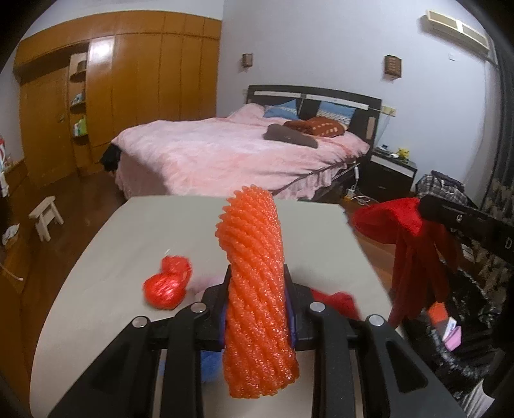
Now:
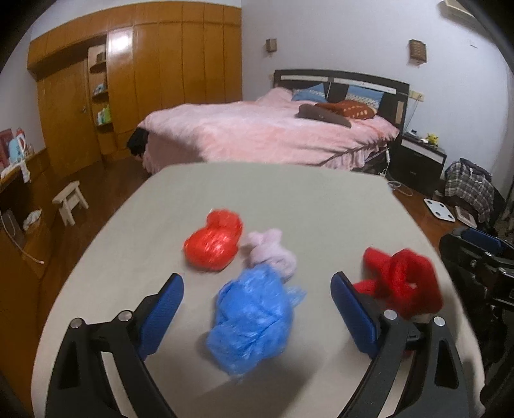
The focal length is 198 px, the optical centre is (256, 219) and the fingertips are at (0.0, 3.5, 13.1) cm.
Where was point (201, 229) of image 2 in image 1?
[155, 275]
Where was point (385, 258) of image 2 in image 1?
[321, 298]
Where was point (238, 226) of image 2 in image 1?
[187, 271]
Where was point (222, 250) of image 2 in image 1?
[172, 294]
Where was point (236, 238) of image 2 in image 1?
[185, 283]
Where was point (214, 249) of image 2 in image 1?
[165, 294]
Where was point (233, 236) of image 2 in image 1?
[181, 282]
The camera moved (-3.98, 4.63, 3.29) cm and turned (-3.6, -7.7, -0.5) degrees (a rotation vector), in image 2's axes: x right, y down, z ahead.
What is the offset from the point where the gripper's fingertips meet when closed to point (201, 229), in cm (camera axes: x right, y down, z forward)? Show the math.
Same point in image 1: (155, 275)
Lens distortion: too large to triangulate
Depth by eye ≈ 21.1 cm
Right of the camera ≈ -6.1 cm
Down from the camera ≈ 1.1 cm
Offset = (right, down, depth) - fingertips = (-6.1, 1.1, 21.1) - (0.0, 3.5, 13.1) = (-6.1, -2.4, 8.0) cm
Between the fingers? no
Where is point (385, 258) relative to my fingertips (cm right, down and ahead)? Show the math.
Same point in image 1: (321, 298)
Lens distortion: too large to triangulate
Depth by eye ≈ 19.4 cm
Right of the camera ≈ 15.1 cm
Down from the camera ≈ 4.7 cm
Offset = (right, down, depth) - fingertips = (15.1, 4.7, 19.4) - (0.0, 3.5, 13.1) = (15.1, 1.2, 6.3) cm
Between the fingers? no
